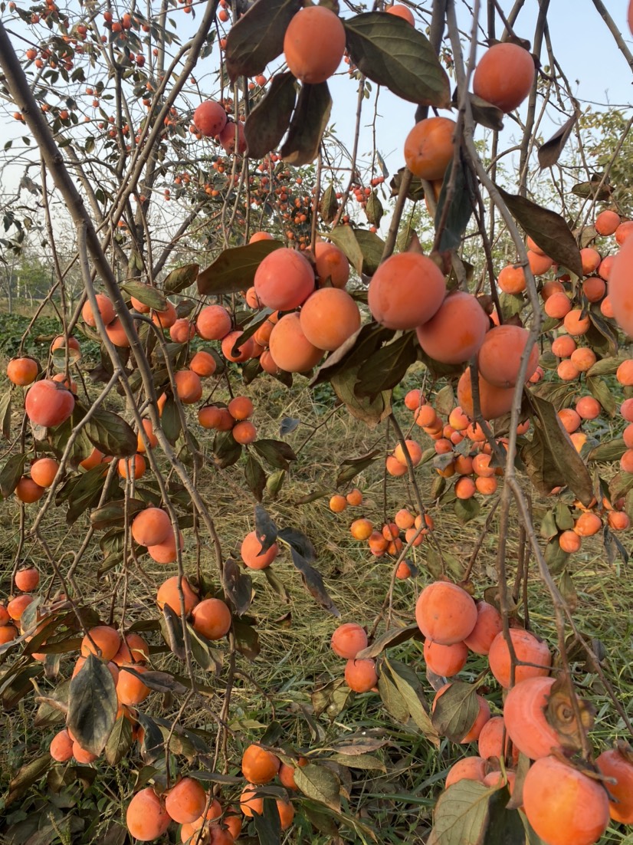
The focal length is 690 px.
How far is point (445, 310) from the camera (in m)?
0.48
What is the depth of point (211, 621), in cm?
76.1
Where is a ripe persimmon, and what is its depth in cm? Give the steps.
Position in the image: (406, 290)
Endpoints: (375, 320), (434, 264)
Size in the image = sqrt((434 - 375)^2 + (320 - 264)^2) = 81 px
True size: about 5.5 cm
Depth = focal length * true size / size in the image = 690 * 5.5 / 81 = 46.9 cm
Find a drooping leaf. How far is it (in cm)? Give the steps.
Position in the image: (554, 454)
Endpoints: (527, 394), (583, 504)
Size in the image = sqrt((583 - 527)^2 + (504 - 394)^2) = 123 px
True size: about 9.7 cm
Depth = focal length * true size / size in the image = 690 * 9.7 / 123 = 54.4 cm
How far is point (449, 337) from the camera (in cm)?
47.3
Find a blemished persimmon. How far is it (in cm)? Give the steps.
Position in the image: (531, 718)
Endpoints: (526, 678), (535, 759)
Size in the image = sqrt((535 - 526)^2 + (759 - 678)^2) = 81 px
True size: about 5.3 cm
Depth = focal length * true size / size in the image = 690 * 5.3 / 81 = 45.1 cm
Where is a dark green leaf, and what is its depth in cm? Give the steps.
Position in the image: (398, 58)
Endpoints: (349, 18), (450, 101)
Size in the image = sqrt((450 - 349)^2 + (101 - 18)^2) = 131 px
True size: about 9.9 cm
Depth = focal length * true size / size in the image = 690 * 9.9 / 131 = 52.1 cm
